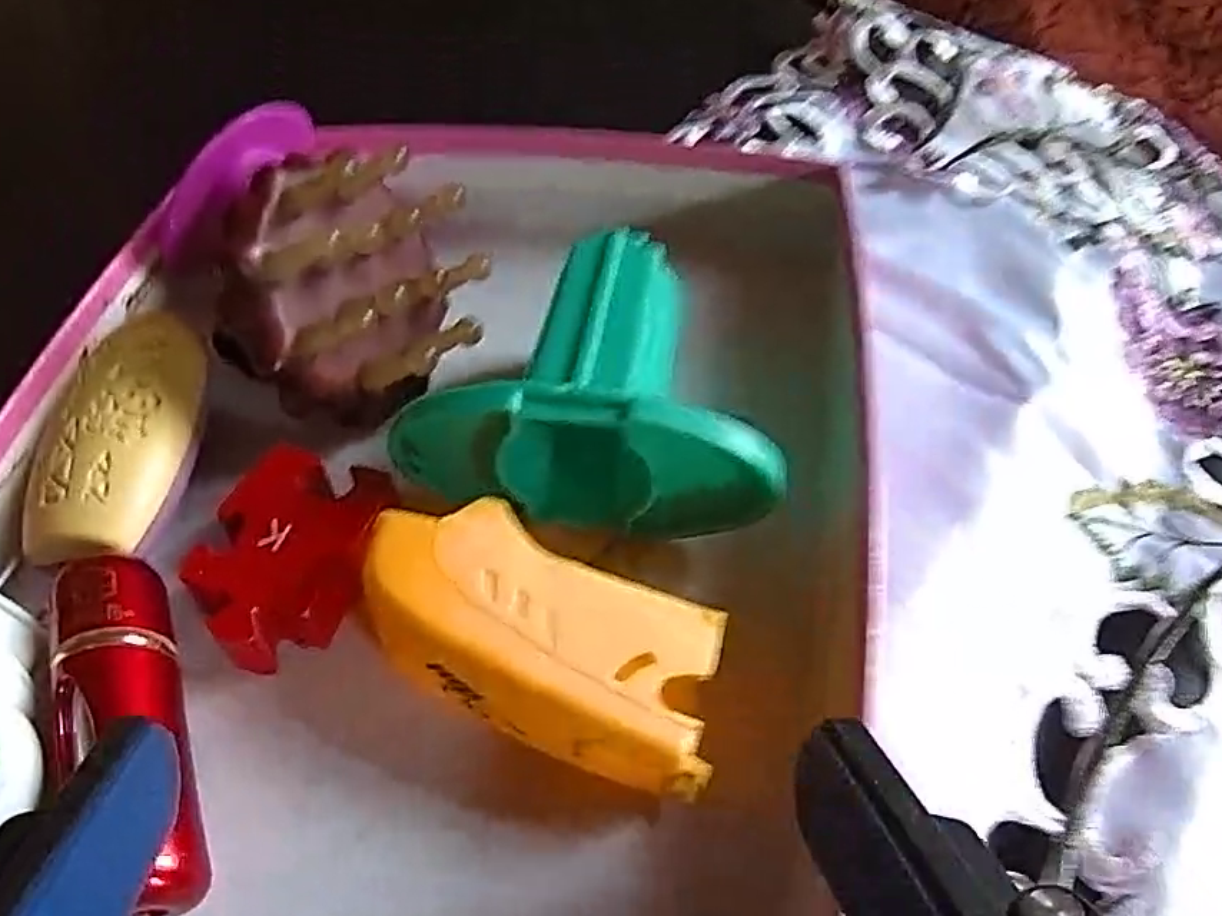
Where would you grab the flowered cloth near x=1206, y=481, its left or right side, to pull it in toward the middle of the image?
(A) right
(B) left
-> B
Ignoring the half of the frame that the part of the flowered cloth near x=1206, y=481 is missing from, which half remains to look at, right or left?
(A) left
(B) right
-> B
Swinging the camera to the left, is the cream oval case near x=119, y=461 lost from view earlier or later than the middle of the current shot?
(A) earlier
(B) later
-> B
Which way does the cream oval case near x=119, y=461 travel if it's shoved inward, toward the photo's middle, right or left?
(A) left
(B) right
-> B
